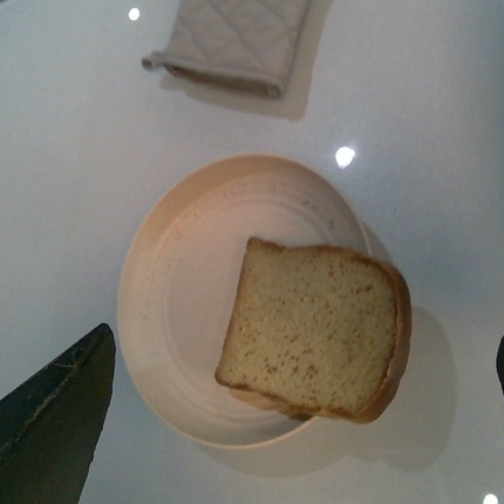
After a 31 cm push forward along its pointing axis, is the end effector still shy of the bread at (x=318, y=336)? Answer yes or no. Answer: No
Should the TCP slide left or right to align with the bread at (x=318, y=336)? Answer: Right, as far as I can tell.
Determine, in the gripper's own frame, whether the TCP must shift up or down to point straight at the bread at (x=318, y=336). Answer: Go down.
